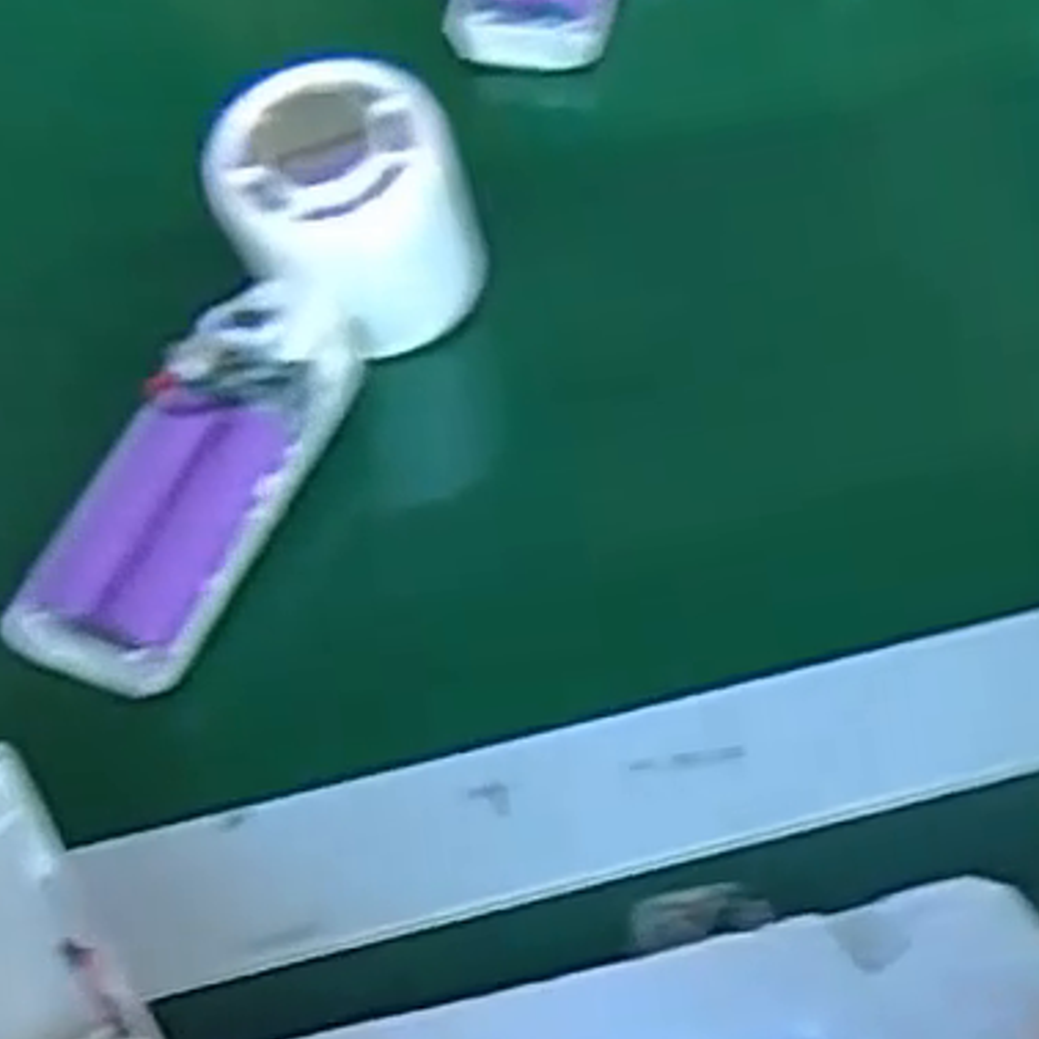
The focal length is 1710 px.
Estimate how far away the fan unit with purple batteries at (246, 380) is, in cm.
43.2
